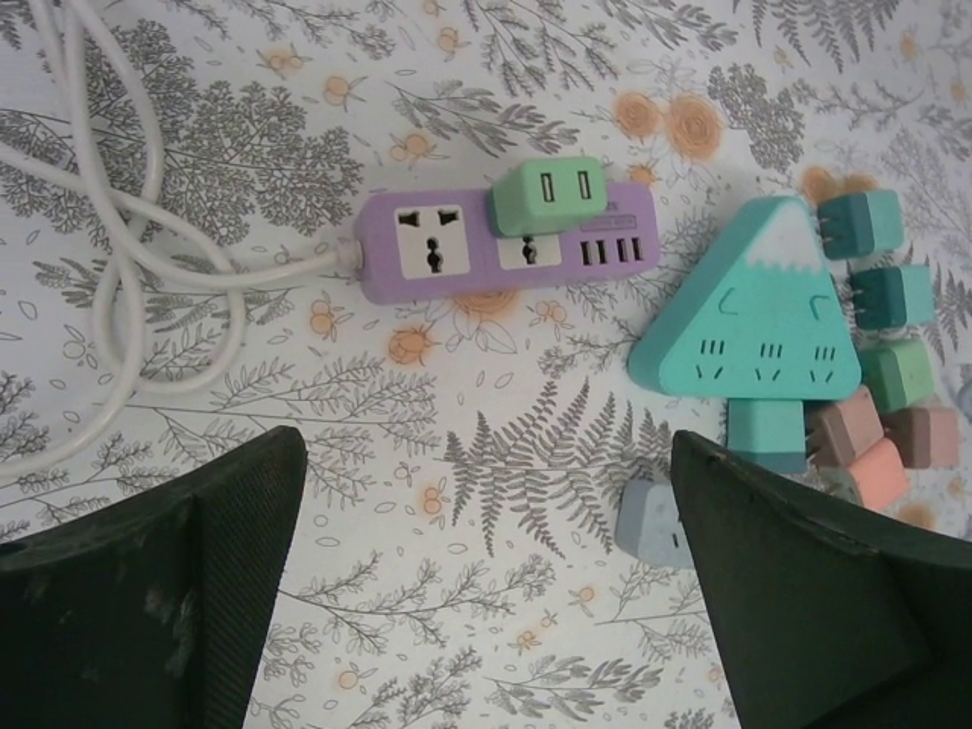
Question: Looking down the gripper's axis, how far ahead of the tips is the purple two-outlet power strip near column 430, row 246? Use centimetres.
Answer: 14.6 cm

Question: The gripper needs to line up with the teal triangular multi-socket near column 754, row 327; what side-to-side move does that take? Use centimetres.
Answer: 15.2 cm to the right

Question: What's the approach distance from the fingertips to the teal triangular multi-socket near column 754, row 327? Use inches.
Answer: 6.1 in

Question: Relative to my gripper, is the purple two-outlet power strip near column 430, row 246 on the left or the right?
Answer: left

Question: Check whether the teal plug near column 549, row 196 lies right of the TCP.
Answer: yes

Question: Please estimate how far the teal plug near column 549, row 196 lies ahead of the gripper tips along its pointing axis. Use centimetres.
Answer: 13.8 cm

